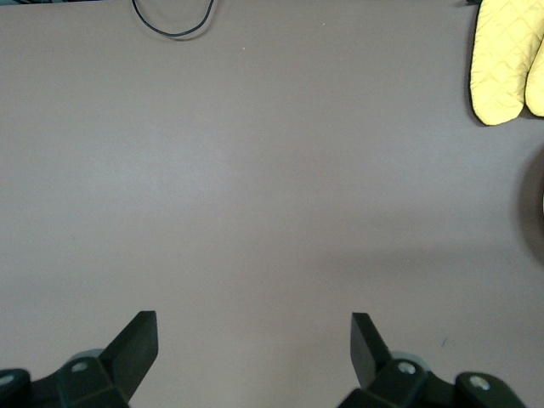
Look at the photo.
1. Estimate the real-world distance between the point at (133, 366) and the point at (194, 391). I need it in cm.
Estimated: 61.8cm.
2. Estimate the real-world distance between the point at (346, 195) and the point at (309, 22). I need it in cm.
Estimated: 32.9cm.
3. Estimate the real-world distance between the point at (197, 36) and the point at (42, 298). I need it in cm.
Estimated: 59.5cm.
